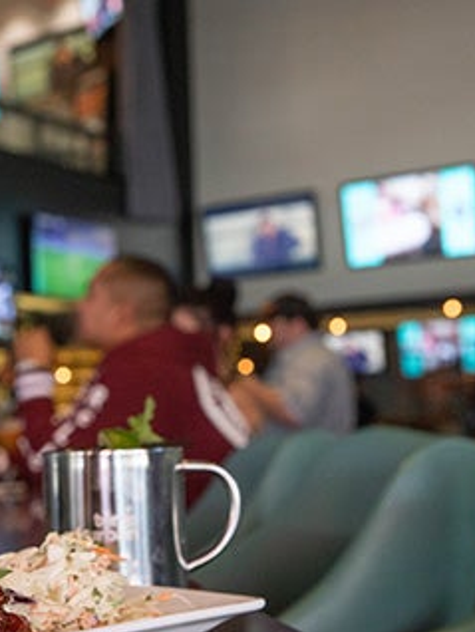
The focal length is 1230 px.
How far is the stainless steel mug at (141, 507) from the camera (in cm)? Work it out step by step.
Endpoints: (46, 516), (241, 516)
True span ≈ 16.9 cm
Apparent span = 241 - 46 = 195 px
Distance = focal length × true span / apparent span = 1230 × 16.9 / 195 = 106.6 cm
